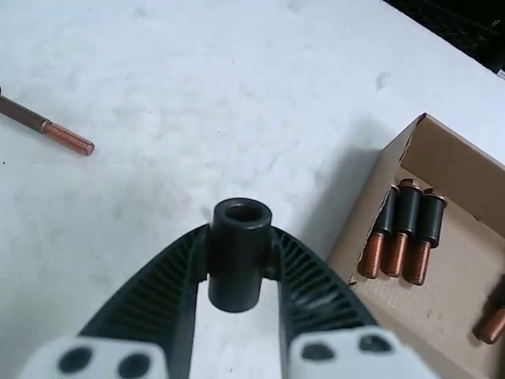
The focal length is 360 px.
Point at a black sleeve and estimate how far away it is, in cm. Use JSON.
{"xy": [239, 257], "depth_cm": 11.9}
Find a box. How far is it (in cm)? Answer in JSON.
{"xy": [453, 162], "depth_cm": 25.9}
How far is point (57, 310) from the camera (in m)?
0.175
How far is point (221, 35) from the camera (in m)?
0.301
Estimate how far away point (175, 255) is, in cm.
11.2
